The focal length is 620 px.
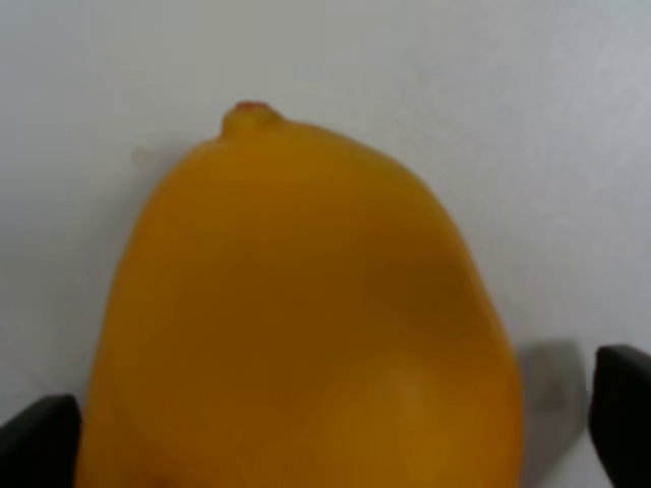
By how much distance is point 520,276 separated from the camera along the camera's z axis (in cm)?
13.3

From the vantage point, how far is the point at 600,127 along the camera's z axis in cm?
13.0

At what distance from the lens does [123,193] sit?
0.134 metres

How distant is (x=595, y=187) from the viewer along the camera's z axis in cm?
13.1

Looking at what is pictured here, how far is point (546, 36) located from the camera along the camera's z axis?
0.423 ft

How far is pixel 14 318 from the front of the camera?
0.452 ft

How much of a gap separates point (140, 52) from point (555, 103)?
8.8 centimetres

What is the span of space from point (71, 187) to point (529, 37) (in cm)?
10.2

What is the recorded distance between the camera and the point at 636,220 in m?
0.131

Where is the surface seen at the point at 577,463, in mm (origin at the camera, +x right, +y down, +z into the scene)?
(54, 48, 133)

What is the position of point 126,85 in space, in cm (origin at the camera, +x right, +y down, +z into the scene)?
(-4.2, -3.3, 13.3)

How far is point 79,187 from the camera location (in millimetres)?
135

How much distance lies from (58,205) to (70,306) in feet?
0.073

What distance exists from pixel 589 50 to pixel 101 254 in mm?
112
